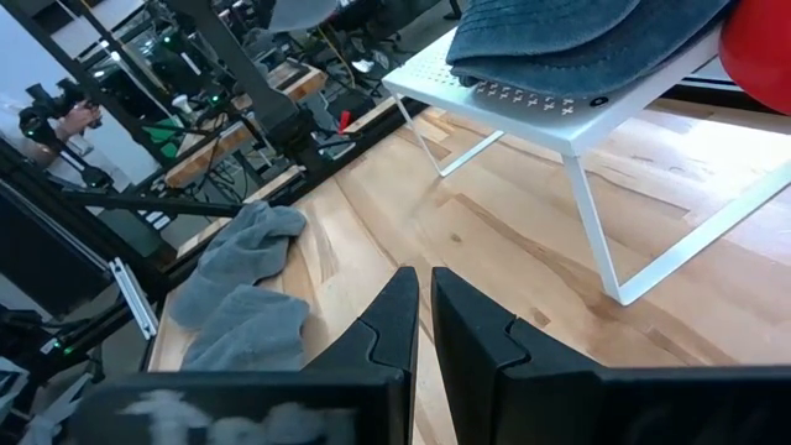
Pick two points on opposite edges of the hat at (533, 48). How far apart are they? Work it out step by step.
Physical size ≈ 11.8 cm
Edges: (451, 48), (681, 48)
Size in pixels = 681 - 451 = 230 px
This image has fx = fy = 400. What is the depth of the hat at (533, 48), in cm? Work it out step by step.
Depth = focal length · physical size / size in pixels = 400 · 11.8 / 230 = 20.5 cm
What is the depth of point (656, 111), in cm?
44.0
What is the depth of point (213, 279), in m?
0.582
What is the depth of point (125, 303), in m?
0.738
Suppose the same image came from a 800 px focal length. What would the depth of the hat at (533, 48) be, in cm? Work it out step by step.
Depth = focal length · physical size / size in pixels = 800 · 11.8 / 230 = 41.0 cm
